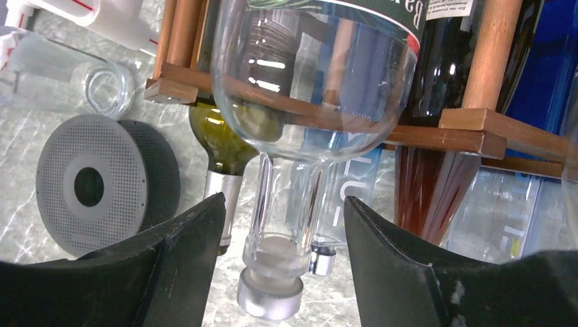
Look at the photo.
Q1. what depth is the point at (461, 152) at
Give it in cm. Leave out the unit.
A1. 12.6

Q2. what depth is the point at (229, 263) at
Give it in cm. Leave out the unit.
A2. 41.1

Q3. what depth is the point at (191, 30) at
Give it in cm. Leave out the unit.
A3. 16.3

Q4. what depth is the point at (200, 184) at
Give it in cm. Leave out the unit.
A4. 42.4

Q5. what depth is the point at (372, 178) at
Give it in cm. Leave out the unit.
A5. 28.4

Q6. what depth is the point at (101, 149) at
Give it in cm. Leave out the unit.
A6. 39.0

